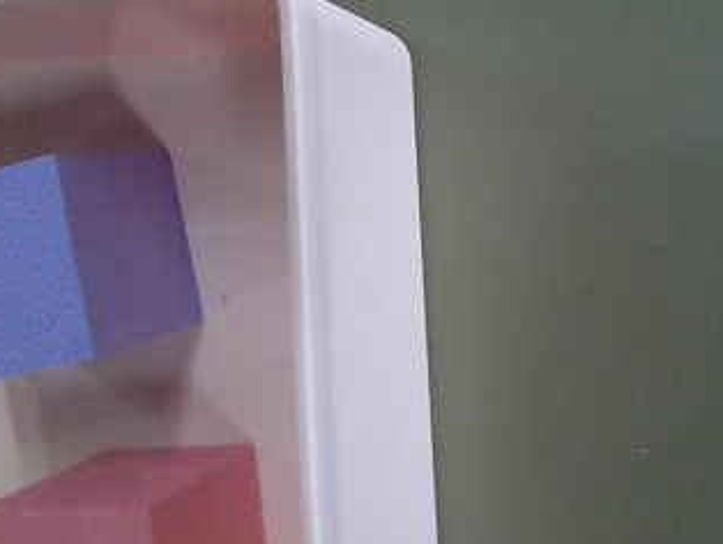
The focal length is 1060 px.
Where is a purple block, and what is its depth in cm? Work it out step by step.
Position in the image: (47, 261)
Endpoints: (26, 162), (66, 363)
Size in the image = sqrt((66 - 26)^2 + (363 - 162)^2) = 205 px
Real size ≈ 6.0 cm
Depth = focal length * real size / size in the image = 1060 * 6.0 / 205 = 31.0 cm
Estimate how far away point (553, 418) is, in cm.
33.9
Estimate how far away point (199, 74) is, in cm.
36.6
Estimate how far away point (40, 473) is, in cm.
38.7
